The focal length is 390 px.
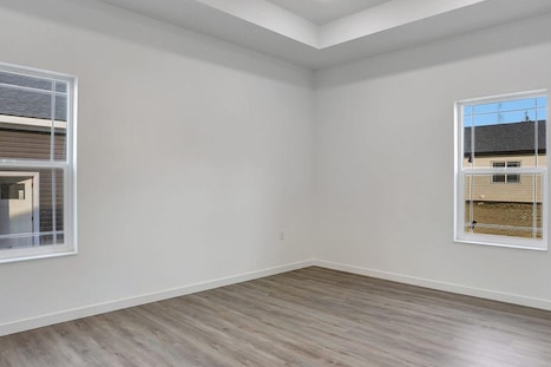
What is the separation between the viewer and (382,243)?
5.02 m

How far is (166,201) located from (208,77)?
59.5 inches

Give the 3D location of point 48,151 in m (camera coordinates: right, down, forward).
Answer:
(-2.00, -0.29, 3.72)

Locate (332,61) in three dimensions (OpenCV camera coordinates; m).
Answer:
(0.80, -1.70, 5.45)

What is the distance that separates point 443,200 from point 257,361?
2834mm

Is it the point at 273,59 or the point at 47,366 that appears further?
the point at 273,59

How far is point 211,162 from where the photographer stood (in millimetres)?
4724

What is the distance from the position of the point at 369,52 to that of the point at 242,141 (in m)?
2.00

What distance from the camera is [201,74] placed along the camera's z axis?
15.1 feet

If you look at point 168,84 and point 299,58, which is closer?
point 168,84

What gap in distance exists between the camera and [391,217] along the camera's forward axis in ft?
16.1

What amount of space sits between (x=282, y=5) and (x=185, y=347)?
11.8ft

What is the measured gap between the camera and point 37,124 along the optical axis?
12.0 ft

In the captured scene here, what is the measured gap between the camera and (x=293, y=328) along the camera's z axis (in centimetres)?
336

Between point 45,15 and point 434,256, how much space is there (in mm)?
4556

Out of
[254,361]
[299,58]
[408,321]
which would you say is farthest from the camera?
[299,58]

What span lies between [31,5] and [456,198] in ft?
14.8

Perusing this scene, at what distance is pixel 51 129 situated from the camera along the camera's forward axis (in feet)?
12.3

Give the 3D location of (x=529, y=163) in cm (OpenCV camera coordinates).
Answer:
(263, -21, 386)

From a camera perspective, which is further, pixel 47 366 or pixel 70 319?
pixel 70 319

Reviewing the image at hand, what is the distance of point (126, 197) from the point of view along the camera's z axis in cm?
407

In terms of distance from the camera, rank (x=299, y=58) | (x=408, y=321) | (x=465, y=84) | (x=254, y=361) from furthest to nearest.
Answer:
(x=299, y=58)
(x=465, y=84)
(x=408, y=321)
(x=254, y=361)

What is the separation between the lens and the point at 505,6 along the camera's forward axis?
11.6 feet
